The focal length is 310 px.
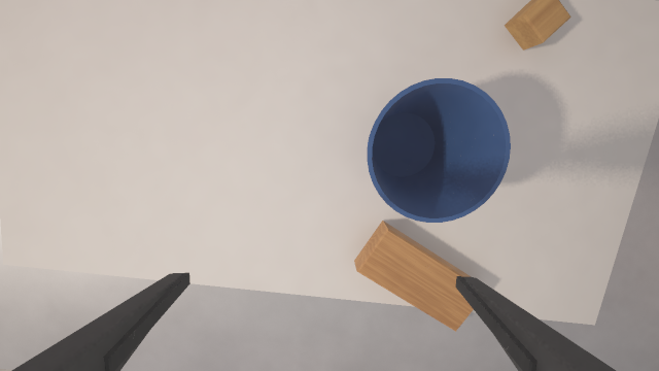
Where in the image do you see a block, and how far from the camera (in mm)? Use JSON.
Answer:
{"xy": [414, 275], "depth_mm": 276}

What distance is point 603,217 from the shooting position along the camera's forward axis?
297 millimetres

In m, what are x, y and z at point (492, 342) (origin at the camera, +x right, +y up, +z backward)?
(0.167, -0.161, -0.321)

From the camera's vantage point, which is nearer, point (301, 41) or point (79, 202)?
point (301, 41)

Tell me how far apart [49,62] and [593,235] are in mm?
511

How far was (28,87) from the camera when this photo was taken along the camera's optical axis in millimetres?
264

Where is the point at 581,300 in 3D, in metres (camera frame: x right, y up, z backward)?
(0.252, -0.115, -0.313)

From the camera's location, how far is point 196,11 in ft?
0.84

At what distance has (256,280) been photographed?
0.30 meters

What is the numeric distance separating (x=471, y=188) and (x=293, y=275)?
17.9 cm

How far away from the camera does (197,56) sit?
10.34 inches

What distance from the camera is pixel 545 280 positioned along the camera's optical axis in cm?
30.8

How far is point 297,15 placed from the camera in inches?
10.19

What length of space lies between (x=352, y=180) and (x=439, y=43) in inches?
5.42

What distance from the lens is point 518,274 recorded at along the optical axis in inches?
12.06

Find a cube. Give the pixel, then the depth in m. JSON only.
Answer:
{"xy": [536, 22], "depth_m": 0.238}

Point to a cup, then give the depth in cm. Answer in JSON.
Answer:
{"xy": [439, 149], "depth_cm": 27.0}

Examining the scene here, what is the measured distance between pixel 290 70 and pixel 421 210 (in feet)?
0.52

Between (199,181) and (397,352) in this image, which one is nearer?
(199,181)
